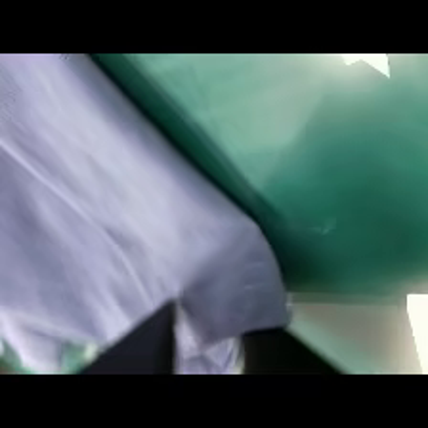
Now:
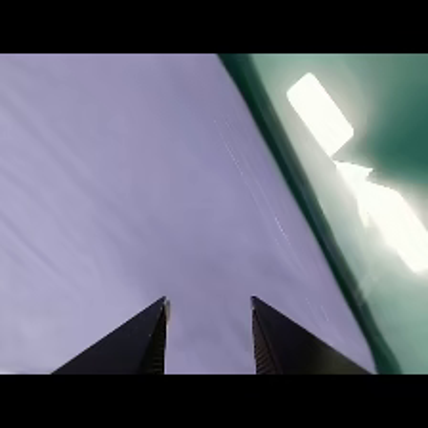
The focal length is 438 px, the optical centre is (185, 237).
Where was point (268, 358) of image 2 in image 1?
on the gripper
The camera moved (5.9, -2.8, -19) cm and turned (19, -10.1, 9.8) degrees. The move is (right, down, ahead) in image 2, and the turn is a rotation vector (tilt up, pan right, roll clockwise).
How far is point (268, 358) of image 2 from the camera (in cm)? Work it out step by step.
In image 1: it moves with the camera, so can't triangulate
Estimated depth ≈ 16.2 cm
